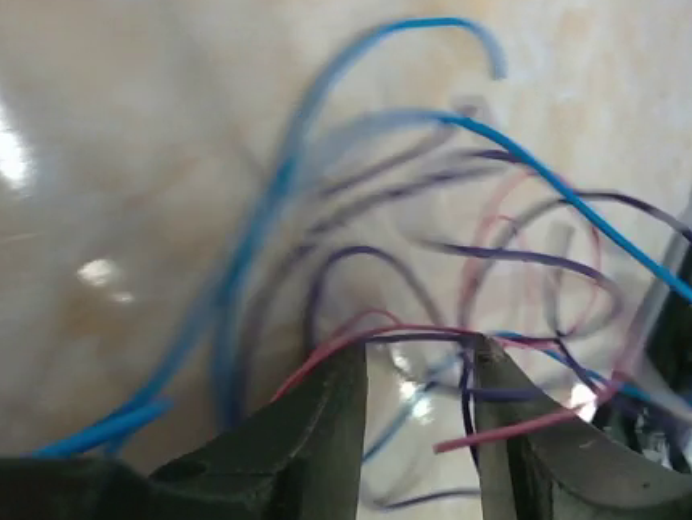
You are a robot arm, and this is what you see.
Distance of the surface at (341, 303) from camera < 30 cm? (yes/no)
Answer:
Yes
Is the surface at (245, 350) at less than 8 cm from the camera? (yes/no)
Answer:
No
what is distance of the surface at (370, 256) to the camera
Use cm.
Answer:
16.0
